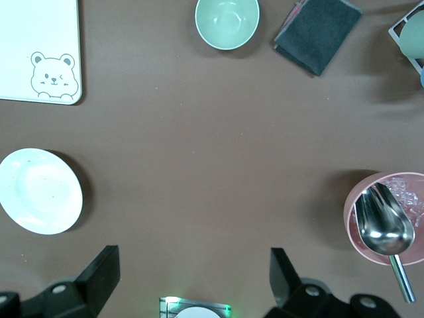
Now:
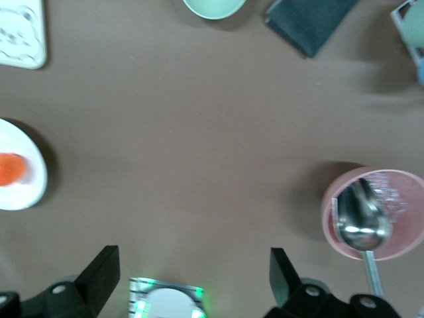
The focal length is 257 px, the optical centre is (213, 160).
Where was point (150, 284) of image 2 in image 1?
[179, 304]
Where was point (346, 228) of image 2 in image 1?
[369, 234]
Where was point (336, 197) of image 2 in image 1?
[355, 203]
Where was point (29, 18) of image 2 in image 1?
[69, 63]
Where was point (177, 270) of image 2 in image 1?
[205, 287]
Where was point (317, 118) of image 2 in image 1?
[330, 130]
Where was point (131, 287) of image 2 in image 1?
[161, 308]
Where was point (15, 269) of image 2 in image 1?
hidden
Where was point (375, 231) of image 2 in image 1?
[401, 235]
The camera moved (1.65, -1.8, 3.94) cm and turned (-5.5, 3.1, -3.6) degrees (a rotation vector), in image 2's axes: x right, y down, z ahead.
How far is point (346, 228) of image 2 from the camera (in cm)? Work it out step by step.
In image 1: (369, 234)
Lens distortion: small
With the camera's turn undone = (369, 234) rotated by (5.5, -3.1, 3.6) degrees = (343, 215)
Parallax in y = 215 - 228 = -13 px
Pixels from centre = 215 - 160 = 55 px
Depth = (focal length * move down - pixels from centre * move ahead) / parallax = (257 * (-1.8) - 55 * 3.94) / (-13) = (-462.6 - 216.7) / (-13) = -679.3 / (-13) = 52.3 cm
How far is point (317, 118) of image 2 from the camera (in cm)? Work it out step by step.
In image 1: (330, 130)
Lens distortion: small
With the camera's turn undone = (330, 130) rotated by (5.5, -3.1, 3.6) degrees = (318, 113)
Parallax in y = 113 - 118 = -5 px, too small to triangulate
Estimated depth: about 52.2 cm
